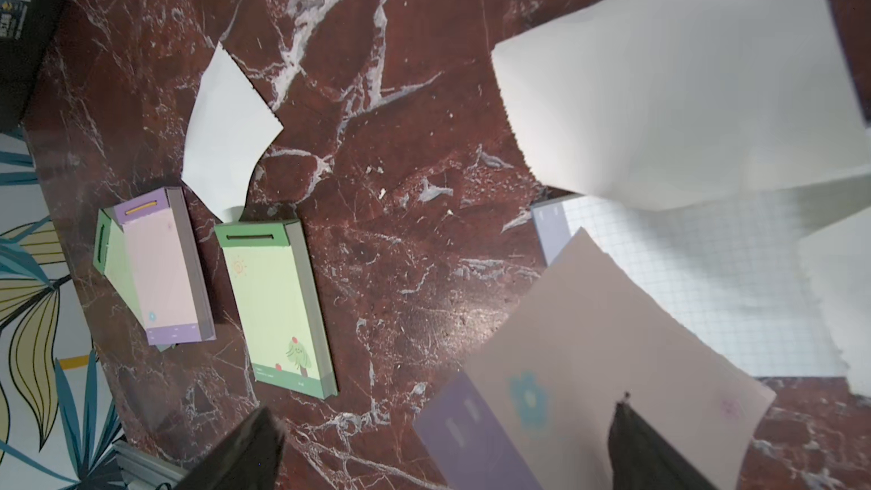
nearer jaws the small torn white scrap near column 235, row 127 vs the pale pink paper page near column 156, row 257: the small torn white scrap
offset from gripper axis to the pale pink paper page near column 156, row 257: 29.1 cm to the left; 12.8 cm down
